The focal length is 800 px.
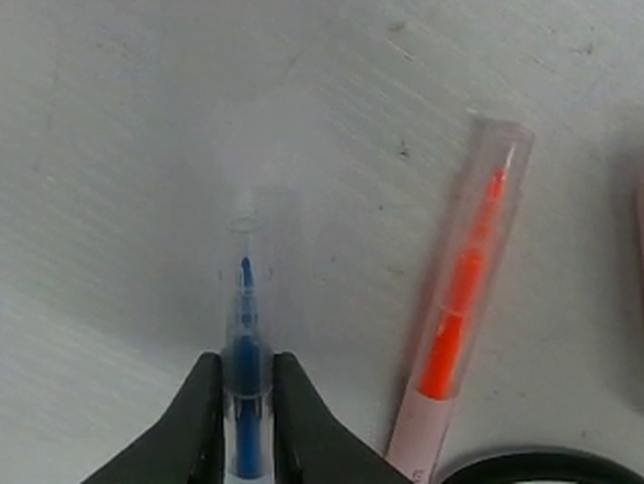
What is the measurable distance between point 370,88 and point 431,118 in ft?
0.04

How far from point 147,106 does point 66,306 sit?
4.5 cm

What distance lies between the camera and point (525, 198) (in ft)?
0.46

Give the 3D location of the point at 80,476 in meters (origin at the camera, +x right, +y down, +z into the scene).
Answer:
(-0.054, 0.053, 0.174)

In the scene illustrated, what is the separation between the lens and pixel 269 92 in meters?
0.13

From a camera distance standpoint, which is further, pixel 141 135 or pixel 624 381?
pixel 624 381

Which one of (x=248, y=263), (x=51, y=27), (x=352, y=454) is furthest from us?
(x=248, y=263)

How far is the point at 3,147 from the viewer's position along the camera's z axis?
134 mm

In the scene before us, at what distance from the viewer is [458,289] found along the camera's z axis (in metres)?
0.15

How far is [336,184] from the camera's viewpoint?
138 mm

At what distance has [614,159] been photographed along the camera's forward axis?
0.14m

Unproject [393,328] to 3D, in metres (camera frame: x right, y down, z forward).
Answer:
(0.013, 0.016, 0.152)

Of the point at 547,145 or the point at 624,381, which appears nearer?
the point at 547,145

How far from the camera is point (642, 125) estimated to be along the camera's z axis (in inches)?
5.22

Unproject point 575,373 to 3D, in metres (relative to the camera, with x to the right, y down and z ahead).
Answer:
(0.049, 0.025, 0.158)

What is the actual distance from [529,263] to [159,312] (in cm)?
6.9

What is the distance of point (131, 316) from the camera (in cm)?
15.2

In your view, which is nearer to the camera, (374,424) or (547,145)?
(547,145)

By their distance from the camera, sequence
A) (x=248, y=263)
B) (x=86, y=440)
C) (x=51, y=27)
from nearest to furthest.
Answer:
(x=51, y=27)
(x=248, y=263)
(x=86, y=440)

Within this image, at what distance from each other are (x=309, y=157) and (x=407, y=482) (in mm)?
63

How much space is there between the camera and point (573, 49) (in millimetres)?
127

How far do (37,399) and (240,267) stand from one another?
0.182 feet

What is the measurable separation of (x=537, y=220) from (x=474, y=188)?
1.3 centimetres
